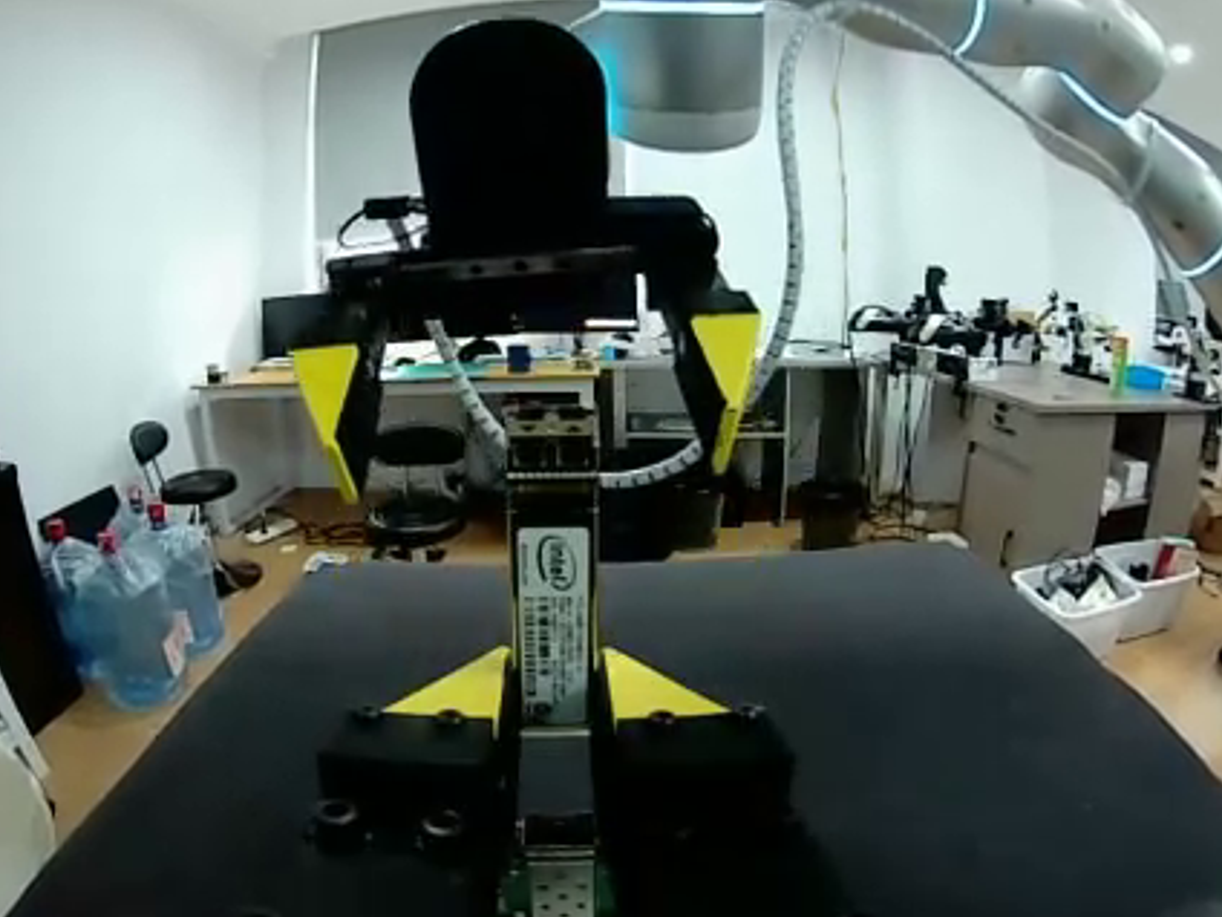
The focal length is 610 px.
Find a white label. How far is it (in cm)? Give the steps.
Location: (554, 555)
Edge pixels: (517, 625), (589, 625)
Size in the image = 589 - 517 = 72 px
Real size ≈ 1.5 cm
Depth = focal length × real size / size in the image = 610 × 1.5 / 72 = 12.7 cm
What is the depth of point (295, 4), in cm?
225.5
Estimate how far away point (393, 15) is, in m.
2.594
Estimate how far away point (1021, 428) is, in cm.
143.4
